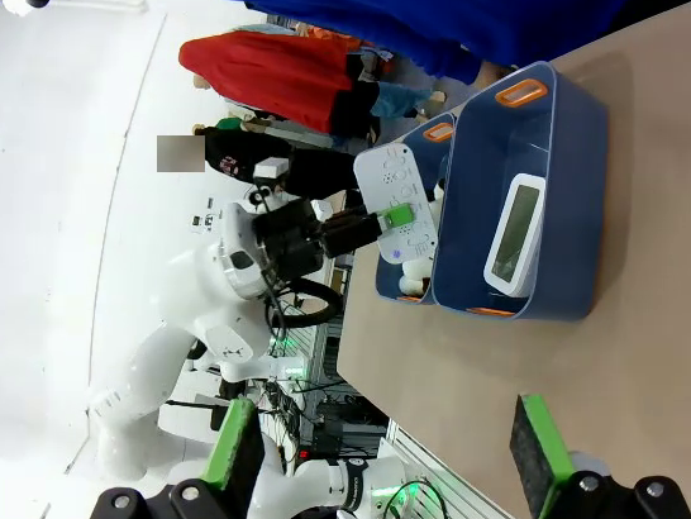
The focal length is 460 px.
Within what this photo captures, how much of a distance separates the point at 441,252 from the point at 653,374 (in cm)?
30.6

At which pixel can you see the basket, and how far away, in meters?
[565, 160], 0.403 meters

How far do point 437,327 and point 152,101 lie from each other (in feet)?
11.36

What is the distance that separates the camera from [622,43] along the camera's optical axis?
0.42 meters

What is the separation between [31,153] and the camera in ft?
10.04

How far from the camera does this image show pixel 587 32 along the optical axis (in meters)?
0.58

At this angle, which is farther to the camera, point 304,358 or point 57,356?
point 57,356

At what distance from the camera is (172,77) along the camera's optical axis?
3438 millimetres

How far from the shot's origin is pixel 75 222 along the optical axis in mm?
3213

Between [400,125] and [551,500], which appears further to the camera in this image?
[400,125]

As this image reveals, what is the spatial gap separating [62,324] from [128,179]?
4.184 feet

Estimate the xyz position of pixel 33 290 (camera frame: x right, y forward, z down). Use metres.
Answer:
(-2.508, 3.100, 0.216)

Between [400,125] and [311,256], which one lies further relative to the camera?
[400,125]

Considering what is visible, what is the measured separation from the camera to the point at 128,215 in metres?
3.36

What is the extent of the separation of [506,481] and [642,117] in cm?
45.1

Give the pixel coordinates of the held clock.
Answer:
(394, 198)

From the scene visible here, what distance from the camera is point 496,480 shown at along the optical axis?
513mm

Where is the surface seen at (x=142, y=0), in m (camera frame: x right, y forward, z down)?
(-1.784, 3.297, -2.253)

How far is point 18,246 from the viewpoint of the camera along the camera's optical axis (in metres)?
3.05
